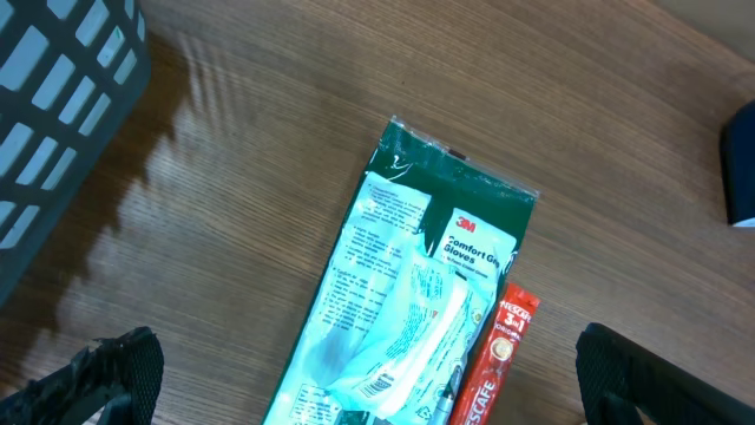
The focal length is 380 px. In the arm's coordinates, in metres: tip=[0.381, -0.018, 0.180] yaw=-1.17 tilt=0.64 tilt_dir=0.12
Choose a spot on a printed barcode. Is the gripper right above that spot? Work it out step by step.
Printed barcode: at (383, 383)
Going straight down, the gripper lands at: (326, 299)
Error right in the image ≈ 0.035 m
Error up in the image ≈ -0.050 m
Image right, in the arm's axes = (cos(yaw), sin(yaw)) = (cos(-1.17), sin(-1.17)) = (0.390, -0.921)
Image up, in the arm's axes = (-sin(yaw), cos(yaw)) = (0.921, 0.390)
Move = error right · image right + error up · image up = 0.035 · (0.390, -0.921) + (-0.050) · (0.921, 0.390) = (-0.032, -0.052) m
Target = tip + move = (0.381, -0.018) + (-0.032, -0.052) = (0.349, -0.070) m
Distance to move = √((-0.032)² + (-0.052)²) = 0.061 m
Lined up (within 0.02 m)? 0.061 ≥ 0.02, so no
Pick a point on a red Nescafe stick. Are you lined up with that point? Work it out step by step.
Red Nescafe stick: at (520, 302)
Going straight down, the gripper lands at: (326, 299)
Error right in the image ≈ 0.154 m
Error up in the image ≈ -0.005 m
Image right, in the arm's axes = (cos(yaw), sin(yaw)) = (cos(-1.17), sin(-1.17)) = (0.390, -0.921)
Image up, in the arm's axes = (-sin(yaw), cos(yaw)) = (0.921, 0.390)
Move = error right · image right + error up · image up = 0.154 · (0.390, -0.921) + (-0.005) · (0.921, 0.390) = (0.055, -0.144) m
Target = tip + move = (0.381, -0.018) + (0.055, -0.144) = (0.436, -0.162) m
Distance to move = √(0.055² + (-0.144)²) = 0.154 m
Lined up (within 0.02 m)? 0.154 ≥ 0.02, so no
